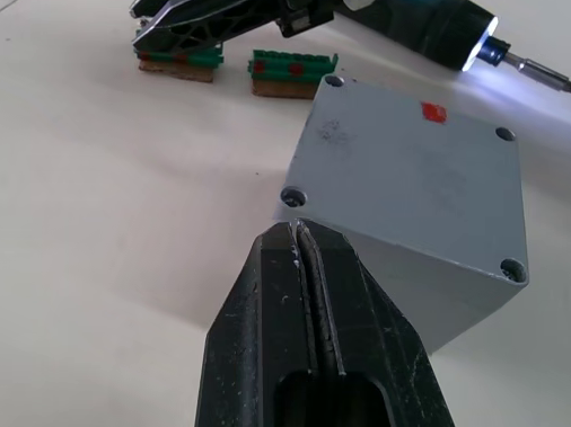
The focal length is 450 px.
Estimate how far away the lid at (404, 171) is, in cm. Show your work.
True size ~ 7.4 cm
Endpoints: (300, 139), (523, 208)
Size in pixels = sqrt((523 - 300)**2 + (208 - 139)**2) = 233 px
Depth = focal length * true size / size in pixels = 450 * 7.4 / 233 = 14.3 cm
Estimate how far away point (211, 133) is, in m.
0.226
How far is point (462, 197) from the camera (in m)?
0.140
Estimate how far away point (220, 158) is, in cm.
21.7
